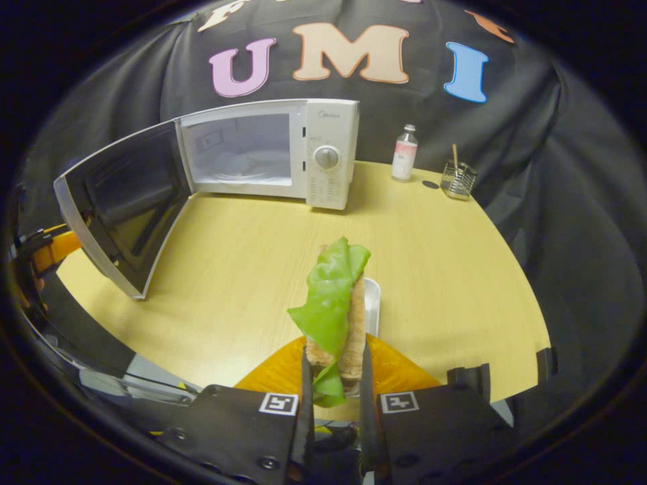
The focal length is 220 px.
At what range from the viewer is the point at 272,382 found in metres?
0.081

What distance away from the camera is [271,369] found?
0.094m

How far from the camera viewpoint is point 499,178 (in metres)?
0.607

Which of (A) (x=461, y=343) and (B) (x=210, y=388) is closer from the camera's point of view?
(B) (x=210, y=388)

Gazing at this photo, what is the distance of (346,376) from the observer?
9.9cm

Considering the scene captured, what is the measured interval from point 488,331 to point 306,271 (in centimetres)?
31.4

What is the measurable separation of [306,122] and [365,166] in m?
0.388

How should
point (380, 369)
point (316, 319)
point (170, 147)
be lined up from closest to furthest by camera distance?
point (380, 369) < point (316, 319) < point (170, 147)

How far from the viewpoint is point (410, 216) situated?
17.77 inches

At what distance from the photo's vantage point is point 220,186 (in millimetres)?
462

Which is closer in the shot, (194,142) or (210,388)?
(210,388)

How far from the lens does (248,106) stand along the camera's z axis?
12.49 inches

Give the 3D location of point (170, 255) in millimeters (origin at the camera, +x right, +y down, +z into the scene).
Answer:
(-295, 26, 338)

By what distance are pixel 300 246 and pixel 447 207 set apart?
0.404m

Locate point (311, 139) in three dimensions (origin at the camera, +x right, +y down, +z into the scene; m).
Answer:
(-0.024, -0.203, 0.335)

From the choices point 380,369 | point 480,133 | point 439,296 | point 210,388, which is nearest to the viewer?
point 210,388

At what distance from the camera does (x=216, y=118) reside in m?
0.335

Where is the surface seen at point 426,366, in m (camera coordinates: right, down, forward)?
(0.127, 0.177, 0.208)

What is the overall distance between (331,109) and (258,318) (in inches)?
14.65

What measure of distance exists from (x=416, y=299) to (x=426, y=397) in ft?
0.839

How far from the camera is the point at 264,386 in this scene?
3.03 inches

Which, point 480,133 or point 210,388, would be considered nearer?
point 210,388

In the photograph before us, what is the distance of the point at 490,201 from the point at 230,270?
0.970 metres
